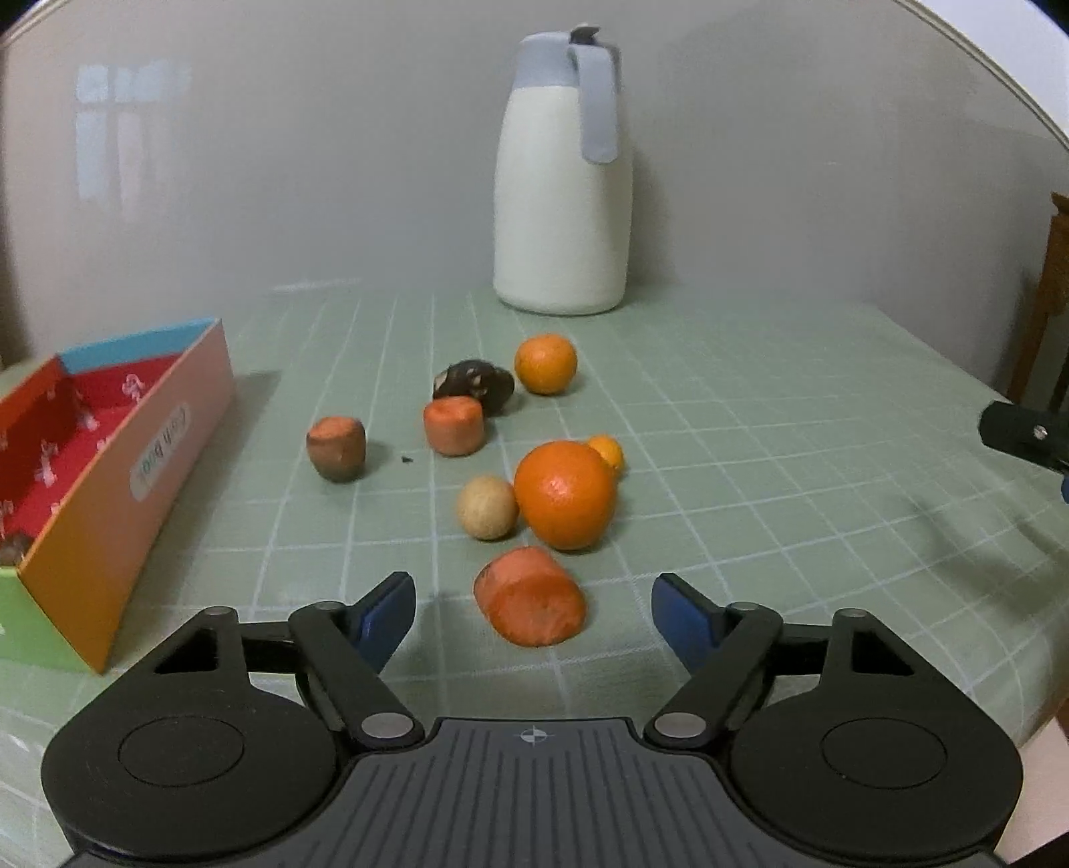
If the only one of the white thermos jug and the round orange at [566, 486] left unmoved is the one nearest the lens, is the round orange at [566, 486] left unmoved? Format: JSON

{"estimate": "yes"}

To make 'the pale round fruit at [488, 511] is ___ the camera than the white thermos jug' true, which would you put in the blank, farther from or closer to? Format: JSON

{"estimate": "closer to"}

